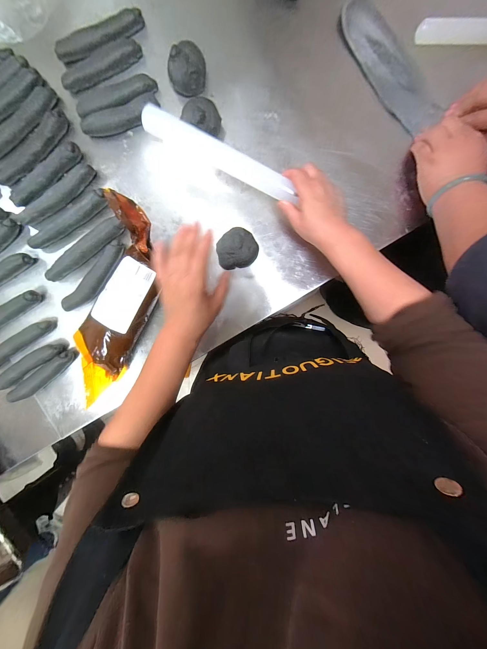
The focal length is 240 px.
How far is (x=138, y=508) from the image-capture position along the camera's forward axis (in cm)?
17.5

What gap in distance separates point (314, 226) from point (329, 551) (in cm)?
34.2

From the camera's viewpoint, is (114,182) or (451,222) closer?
(451,222)

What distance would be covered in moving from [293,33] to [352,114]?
17.2cm

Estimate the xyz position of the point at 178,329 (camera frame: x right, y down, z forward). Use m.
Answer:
(-0.088, 0.007, 0.318)

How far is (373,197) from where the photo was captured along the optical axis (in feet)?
1.315

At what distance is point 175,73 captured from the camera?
1.254 ft

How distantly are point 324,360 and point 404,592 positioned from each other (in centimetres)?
16.1

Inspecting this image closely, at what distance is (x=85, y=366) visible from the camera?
0.409 meters

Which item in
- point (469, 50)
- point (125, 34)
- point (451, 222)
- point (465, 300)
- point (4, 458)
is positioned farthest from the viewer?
point (4, 458)

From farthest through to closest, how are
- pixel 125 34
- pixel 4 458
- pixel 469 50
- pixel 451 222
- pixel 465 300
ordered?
pixel 4 458 → pixel 125 34 → pixel 469 50 → pixel 451 222 → pixel 465 300

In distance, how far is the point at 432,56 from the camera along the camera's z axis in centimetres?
37.1

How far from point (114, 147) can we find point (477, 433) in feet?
2.234

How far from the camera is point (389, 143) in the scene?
38.7cm

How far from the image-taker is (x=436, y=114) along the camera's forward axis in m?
0.382

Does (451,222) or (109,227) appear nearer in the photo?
(451,222)

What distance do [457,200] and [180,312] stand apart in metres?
0.392

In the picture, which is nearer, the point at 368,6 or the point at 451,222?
the point at 451,222

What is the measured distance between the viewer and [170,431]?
0.765ft

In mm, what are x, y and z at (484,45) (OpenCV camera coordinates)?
(354, -409, 345)

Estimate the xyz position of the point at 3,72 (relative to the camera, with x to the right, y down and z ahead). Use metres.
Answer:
(-0.411, -0.433, 0.403)

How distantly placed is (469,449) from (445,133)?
420 millimetres

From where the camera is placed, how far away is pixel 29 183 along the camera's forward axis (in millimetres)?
414
